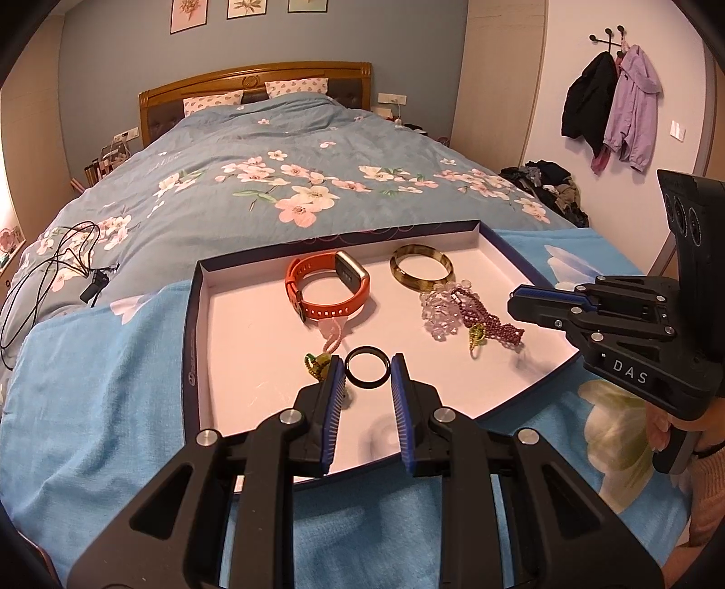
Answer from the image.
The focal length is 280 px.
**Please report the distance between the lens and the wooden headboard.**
126.0cm.

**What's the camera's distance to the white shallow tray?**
19.1cm.

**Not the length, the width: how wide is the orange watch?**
6.4cm.

